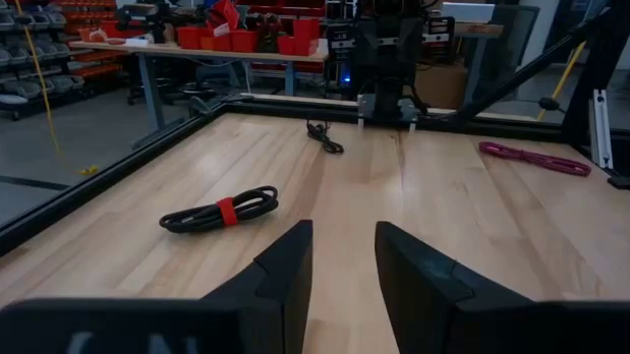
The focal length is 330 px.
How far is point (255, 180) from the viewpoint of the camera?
47.7 centimetres

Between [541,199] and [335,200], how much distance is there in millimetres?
287

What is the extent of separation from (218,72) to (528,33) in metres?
2.884

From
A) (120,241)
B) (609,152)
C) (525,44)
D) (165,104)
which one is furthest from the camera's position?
(165,104)

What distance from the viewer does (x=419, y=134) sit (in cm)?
67.0

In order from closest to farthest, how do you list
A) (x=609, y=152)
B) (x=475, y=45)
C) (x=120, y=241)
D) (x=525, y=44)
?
(x=120, y=241) → (x=609, y=152) → (x=475, y=45) → (x=525, y=44)

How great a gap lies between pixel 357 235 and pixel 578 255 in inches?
9.30

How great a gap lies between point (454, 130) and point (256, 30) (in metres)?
1.835

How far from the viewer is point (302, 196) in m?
0.438

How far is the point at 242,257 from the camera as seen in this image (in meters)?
0.329

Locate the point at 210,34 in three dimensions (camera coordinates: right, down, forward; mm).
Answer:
(-698, -953, 2209)

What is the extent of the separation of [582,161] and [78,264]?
75.1 centimetres

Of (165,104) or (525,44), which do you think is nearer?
(525,44)

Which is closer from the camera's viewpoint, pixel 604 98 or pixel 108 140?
pixel 604 98

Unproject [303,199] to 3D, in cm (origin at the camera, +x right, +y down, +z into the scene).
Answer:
(-1.5, 3.0, 43.3)

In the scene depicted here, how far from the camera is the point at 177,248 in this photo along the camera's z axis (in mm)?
340

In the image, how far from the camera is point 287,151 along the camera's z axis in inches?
22.70

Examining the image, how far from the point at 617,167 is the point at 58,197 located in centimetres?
91.4

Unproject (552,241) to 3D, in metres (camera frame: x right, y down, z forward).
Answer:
(0.269, 0.073, 0.365)

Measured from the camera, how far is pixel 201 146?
1.905 ft

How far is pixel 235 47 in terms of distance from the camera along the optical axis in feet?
7.132

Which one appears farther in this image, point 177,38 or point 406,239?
point 177,38

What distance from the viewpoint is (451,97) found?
7.458 feet
